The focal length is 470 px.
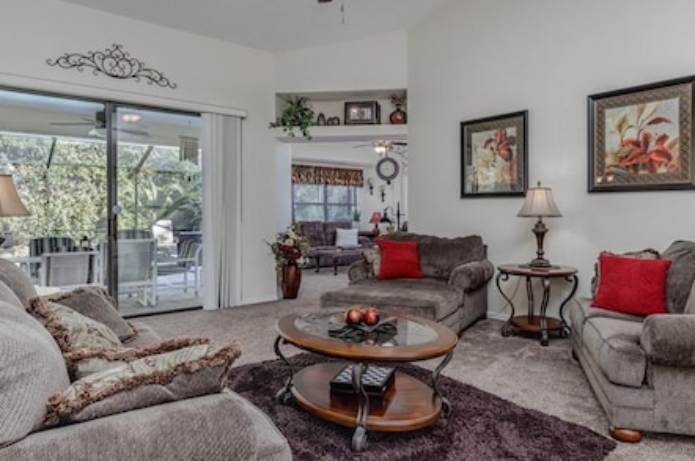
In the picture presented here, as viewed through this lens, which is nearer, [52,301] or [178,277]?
[52,301]

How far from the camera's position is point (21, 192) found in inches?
193

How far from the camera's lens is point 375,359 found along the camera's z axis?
6.93 ft

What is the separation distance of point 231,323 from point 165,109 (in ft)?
8.26

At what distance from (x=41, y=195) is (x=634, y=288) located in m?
5.30

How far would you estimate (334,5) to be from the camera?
486 centimetres

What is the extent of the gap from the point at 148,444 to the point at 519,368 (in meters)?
2.71

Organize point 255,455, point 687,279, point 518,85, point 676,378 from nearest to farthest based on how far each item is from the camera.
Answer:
point 255,455 < point 676,378 < point 687,279 < point 518,85

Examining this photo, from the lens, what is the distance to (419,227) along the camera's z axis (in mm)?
5511

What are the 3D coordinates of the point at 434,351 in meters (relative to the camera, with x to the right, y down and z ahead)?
(0.41, 0.56, 2.16)

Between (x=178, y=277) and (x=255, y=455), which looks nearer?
(x=255, y=455)

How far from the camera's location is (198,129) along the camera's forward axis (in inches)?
229

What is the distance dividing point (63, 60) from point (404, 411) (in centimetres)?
466

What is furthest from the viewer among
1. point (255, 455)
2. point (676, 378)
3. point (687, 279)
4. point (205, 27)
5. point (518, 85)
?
point (205, 27)

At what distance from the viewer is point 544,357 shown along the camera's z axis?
342cm

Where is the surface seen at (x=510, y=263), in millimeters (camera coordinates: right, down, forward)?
(1640, 328, 4547)

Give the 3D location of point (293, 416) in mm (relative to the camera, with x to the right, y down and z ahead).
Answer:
(-271, 978, 2569)

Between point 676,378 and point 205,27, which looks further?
point 205,27

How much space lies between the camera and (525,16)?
4.28 m

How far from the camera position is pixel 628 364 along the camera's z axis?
2.11 meters

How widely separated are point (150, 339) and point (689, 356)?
8.69 feet

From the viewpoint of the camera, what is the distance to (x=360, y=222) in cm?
1132

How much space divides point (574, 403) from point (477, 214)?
99.9 inches
